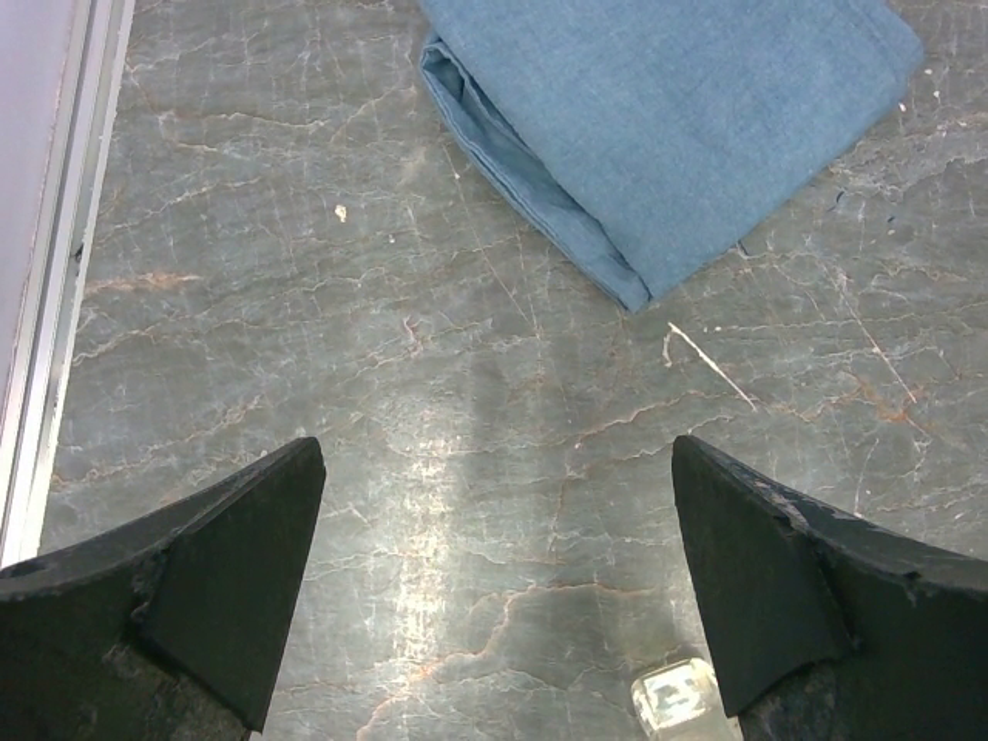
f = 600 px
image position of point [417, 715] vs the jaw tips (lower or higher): lower
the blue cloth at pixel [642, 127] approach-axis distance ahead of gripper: 22.2 centimeters
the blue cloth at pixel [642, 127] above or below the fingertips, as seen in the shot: above
